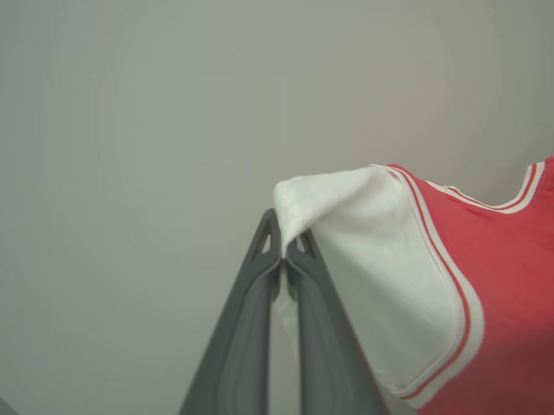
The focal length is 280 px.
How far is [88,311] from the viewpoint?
342 millimetres

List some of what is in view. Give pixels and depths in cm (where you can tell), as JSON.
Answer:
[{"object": "pale wall", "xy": [134, 114], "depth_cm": 29.2}, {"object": "garment", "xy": [537, 276]}]

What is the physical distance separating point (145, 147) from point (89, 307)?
21.2 centimetres

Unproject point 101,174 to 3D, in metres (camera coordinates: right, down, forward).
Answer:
(-0.195, -0.036, 0.304)

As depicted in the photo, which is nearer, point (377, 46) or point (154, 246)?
point (377, 46)

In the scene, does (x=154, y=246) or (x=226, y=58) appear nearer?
(x=226, y=58)

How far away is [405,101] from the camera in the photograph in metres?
0.320

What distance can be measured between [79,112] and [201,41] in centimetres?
14.9

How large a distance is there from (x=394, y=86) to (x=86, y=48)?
0.330m

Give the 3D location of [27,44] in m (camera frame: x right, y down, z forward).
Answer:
(-0.257, -0.169, 0.266)

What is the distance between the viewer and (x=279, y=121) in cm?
31.2

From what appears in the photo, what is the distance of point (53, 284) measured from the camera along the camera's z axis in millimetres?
324

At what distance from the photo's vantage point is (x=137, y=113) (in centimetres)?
29.1

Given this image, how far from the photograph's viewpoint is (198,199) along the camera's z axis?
32.6cm

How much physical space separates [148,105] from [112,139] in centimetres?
5.5

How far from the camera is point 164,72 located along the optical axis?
0.283 meters

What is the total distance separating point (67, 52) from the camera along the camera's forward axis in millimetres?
271
